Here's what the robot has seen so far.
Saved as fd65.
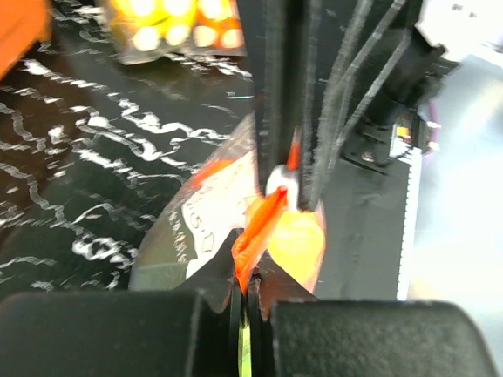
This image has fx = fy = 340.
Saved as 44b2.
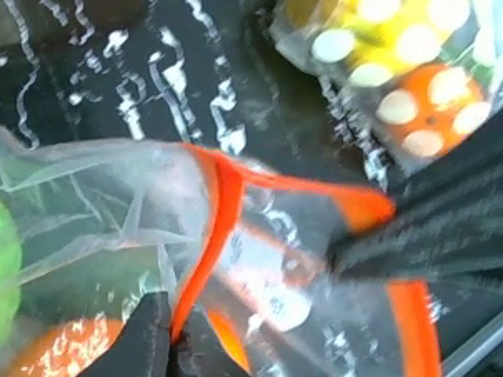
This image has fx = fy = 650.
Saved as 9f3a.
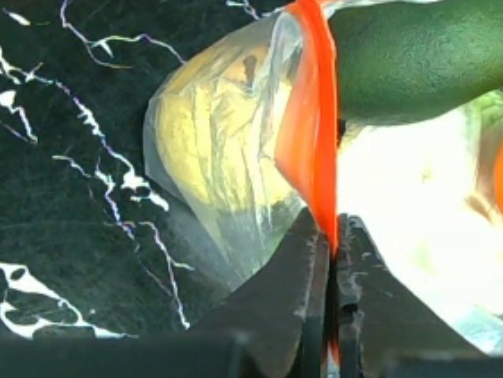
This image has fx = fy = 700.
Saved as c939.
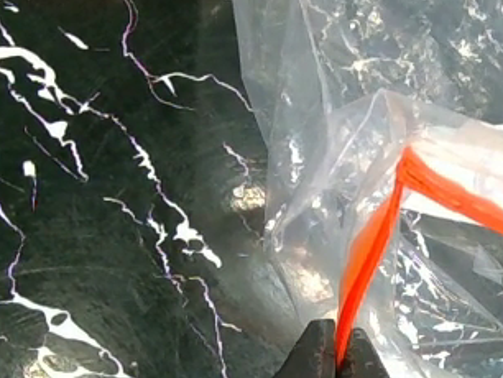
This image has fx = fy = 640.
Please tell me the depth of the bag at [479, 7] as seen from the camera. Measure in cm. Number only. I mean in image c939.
33
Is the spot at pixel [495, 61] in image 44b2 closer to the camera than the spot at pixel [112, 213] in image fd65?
Nope
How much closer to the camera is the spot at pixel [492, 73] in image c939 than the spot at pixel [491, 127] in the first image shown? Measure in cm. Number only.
25
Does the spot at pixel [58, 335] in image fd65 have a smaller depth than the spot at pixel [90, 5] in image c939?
Yep
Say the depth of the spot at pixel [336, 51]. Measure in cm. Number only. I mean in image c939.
32
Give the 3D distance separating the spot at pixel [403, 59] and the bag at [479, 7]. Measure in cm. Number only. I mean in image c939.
5
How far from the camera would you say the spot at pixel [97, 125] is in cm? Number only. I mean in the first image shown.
41
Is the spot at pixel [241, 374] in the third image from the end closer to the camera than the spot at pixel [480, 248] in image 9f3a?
Yep
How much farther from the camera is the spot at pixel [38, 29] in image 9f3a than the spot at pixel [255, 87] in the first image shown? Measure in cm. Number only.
25
